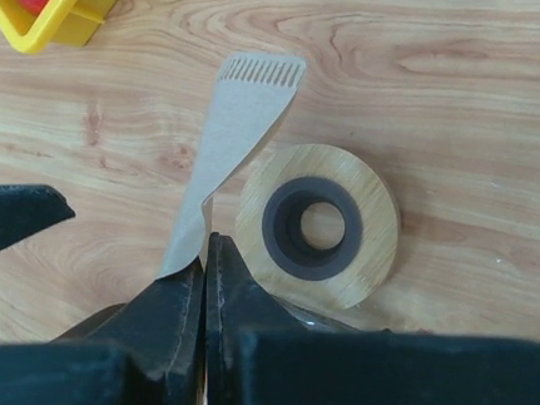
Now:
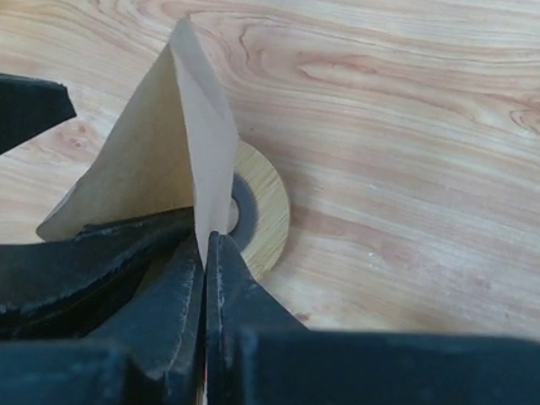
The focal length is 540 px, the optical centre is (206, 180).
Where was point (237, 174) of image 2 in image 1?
[336, 185]
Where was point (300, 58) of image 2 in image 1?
[397, 52]
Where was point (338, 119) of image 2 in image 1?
[447, 113]
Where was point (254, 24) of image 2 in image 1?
[345, 23]
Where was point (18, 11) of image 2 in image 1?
[117, 45]
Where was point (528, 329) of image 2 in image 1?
out of view
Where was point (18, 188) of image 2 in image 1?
[130, 213]
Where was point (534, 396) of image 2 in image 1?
on the gripper
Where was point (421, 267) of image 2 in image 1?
out of view
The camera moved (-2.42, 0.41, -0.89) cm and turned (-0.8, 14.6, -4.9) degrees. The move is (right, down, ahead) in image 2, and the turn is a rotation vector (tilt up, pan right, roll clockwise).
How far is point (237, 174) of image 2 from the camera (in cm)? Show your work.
In image 1: (336, 185)
Lens distortion: small
Without the rotation = (336, 185) rotated by (0.8, -14.6, 4.9) degrees = (196, 182)
Parallax in x = 196 - 237 = -41 px
Pixels from centre = 196 - 206 = -10 px
Depth = (focal length * move right - pixels from centre * move ahead) / parallax = (540 * (-2.42) - (-10) * (-0.89)) / (-41) = (-1306.8 - 8.9) / (-41) = -1315.7 / (-41) = 32.1 cm
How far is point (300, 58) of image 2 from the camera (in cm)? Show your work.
In image 1: (397, 52)
Lens distortion: small
Without the rotation = (397, 52) rotated by (0.8, -14.6, 4.9) degrees = (262, 62)
Parallax in x = 262 - 300 = -38 px
Pixels from centre = 262 - 206 = 56 px
Depth = (focal length * move right - pixels from centre * move ahead) / parallax = (540 * (-2.42) - 56 * (-0.89)) / (-38) = (-1306.8 - (-49.84)) / (-38) = -1256.96 / (-38) = 33.1 cm
